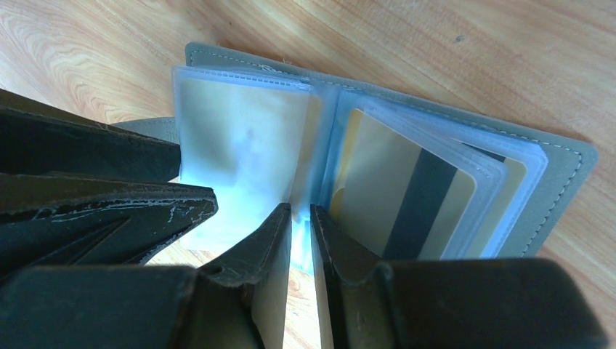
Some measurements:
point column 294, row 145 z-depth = 130 mm.
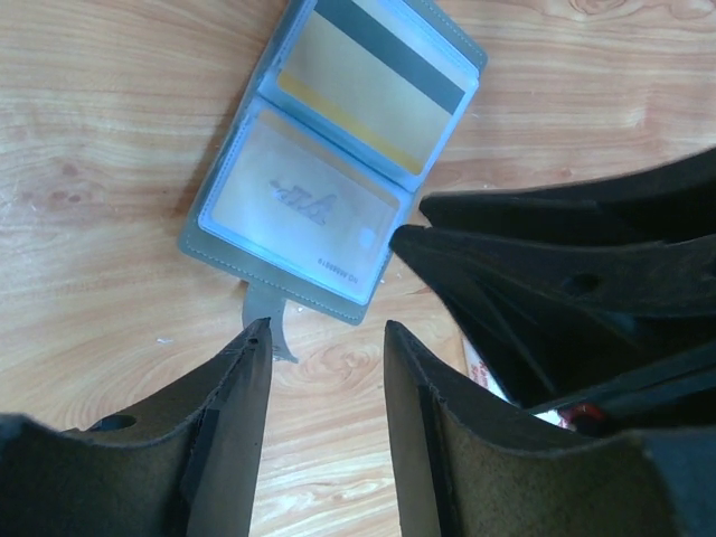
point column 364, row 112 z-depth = 225 mm.
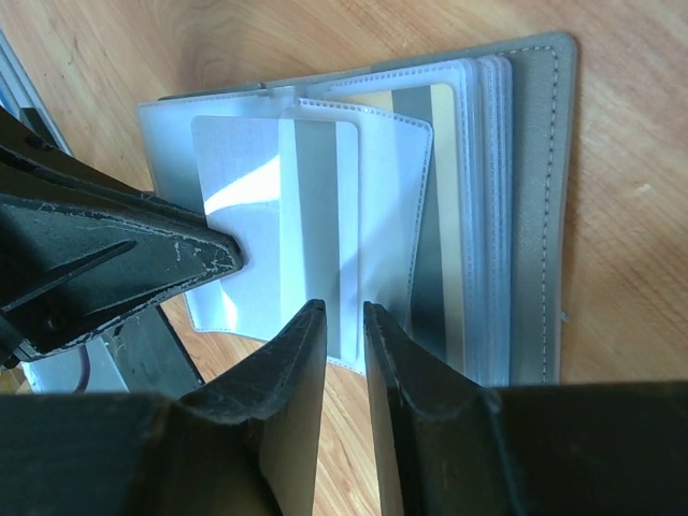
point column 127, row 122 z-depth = 272 mm.
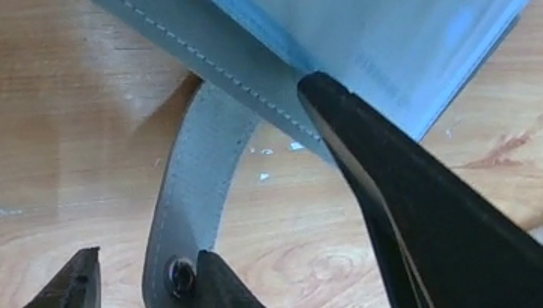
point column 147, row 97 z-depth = 149 mm.
